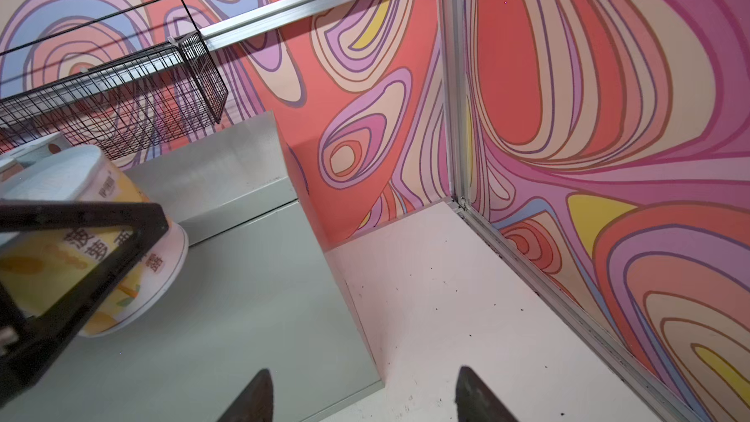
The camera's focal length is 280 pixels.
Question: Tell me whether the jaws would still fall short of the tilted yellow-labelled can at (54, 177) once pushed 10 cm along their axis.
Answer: no

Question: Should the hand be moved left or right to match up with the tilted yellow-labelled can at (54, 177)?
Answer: To line up with the tilted yellow-labelled can at (54, 177), the gripper must shift left.

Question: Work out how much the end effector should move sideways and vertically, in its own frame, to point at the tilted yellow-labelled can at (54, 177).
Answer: The sideways and vertical offset from the gripper's axis to the tilted yellow-labelled can at (54, 177) is 14.9 cm to the left and 4.4 cm up.

